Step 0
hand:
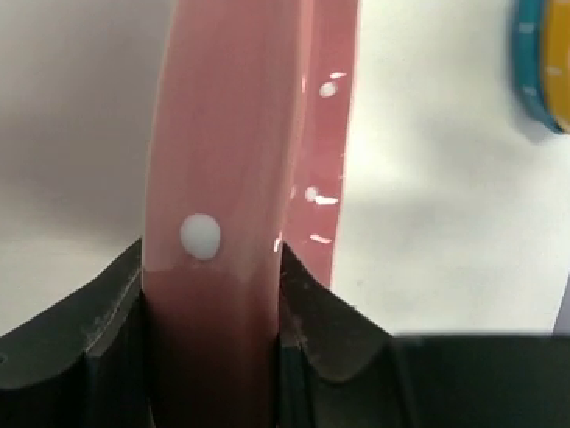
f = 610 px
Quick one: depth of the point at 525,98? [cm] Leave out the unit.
53.2
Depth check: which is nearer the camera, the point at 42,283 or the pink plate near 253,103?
pink plate near 253,103
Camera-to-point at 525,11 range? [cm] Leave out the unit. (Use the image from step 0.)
48.7
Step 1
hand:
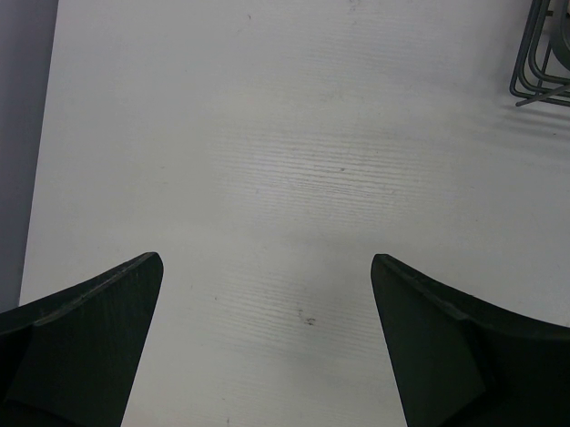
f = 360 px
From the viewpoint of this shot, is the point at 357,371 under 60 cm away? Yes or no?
Yes.
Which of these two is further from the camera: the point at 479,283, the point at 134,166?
point at 134,166
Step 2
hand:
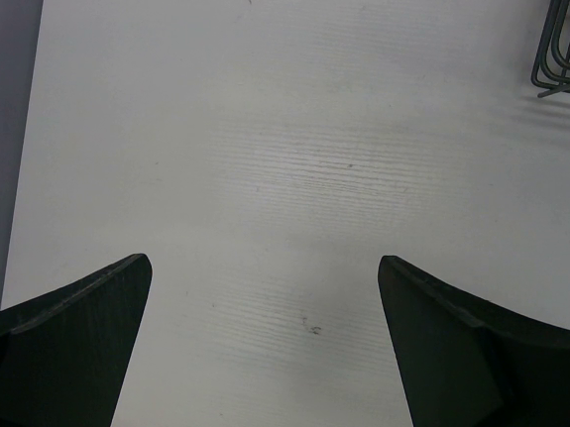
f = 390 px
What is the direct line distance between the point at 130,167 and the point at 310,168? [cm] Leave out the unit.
15.4
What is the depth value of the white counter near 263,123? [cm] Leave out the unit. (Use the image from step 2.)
31.3
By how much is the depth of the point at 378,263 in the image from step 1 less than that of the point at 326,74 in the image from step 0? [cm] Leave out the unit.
9.8
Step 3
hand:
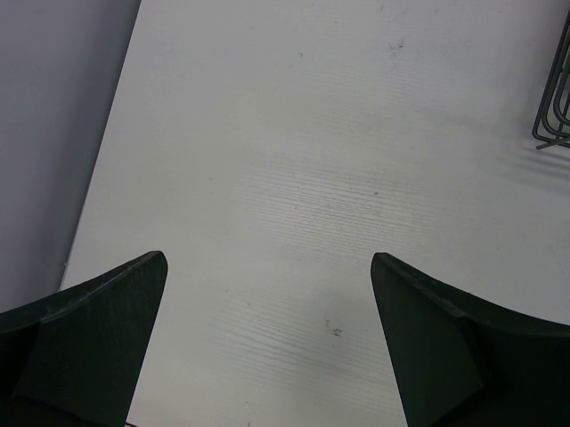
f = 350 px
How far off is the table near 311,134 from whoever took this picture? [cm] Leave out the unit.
33.7
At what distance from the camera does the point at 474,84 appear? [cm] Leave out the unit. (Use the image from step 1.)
28.5
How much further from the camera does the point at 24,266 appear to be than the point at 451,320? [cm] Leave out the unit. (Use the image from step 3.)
27.7
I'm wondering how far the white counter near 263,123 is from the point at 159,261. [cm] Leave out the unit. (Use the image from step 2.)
14.3
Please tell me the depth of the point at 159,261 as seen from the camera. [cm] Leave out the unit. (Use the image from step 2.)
32.3
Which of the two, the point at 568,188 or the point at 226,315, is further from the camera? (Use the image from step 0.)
point at 568,188
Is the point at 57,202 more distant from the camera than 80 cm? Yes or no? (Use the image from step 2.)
No.
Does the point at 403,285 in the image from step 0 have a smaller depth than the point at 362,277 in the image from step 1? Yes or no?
No.
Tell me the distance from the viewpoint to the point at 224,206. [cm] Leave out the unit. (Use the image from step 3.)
34.3
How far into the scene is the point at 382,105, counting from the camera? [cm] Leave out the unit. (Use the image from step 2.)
29.9
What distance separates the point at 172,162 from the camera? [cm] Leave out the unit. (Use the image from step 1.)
32.2
